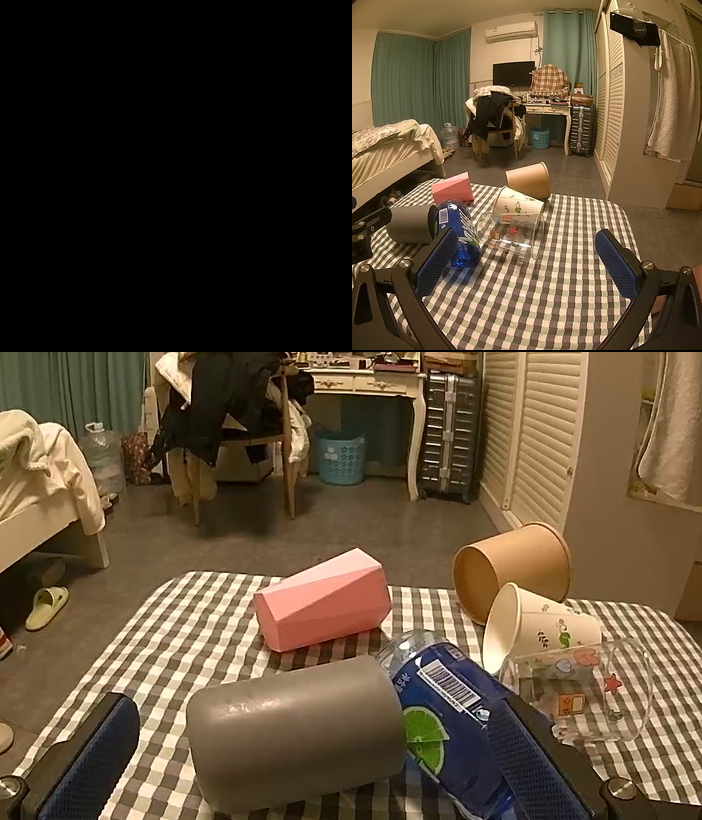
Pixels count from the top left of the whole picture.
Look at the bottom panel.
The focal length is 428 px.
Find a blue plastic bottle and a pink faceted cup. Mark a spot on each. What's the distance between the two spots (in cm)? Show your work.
Blue plastic bottle: pixel (450, 725), depth ≈ 19.1 cm
Pink faceted cup: pixel (321, 607), depth ≈ 31.6 cm
Gap in the image plane ≈ 7.8 cm
Depth gap = 31.6 - 19.1 = 12.5 cm
Distance = √(gap in the image plane² + depth gap²) = √(7.8² + 12.5²) = 14.7 cm
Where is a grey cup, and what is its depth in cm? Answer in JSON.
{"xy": [293, 733], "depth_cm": 18.7}
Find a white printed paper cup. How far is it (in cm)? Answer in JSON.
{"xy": [538, 631], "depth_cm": 26.7}
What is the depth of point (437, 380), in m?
1.979
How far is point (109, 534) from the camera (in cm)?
185.6
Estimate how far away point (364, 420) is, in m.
2.458
